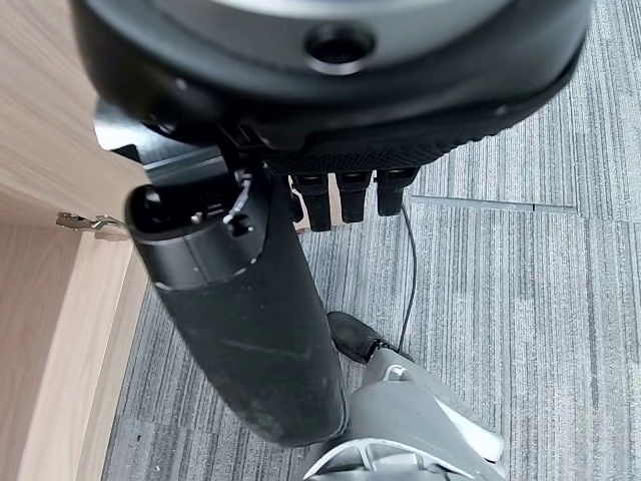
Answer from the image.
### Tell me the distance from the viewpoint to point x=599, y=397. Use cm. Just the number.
52.3

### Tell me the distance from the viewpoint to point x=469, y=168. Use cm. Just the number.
63.4

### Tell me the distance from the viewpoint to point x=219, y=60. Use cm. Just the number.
4.2

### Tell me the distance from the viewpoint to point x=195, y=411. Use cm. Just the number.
53.3

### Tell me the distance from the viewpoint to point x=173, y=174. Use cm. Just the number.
6.0

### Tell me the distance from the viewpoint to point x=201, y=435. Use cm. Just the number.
52.5

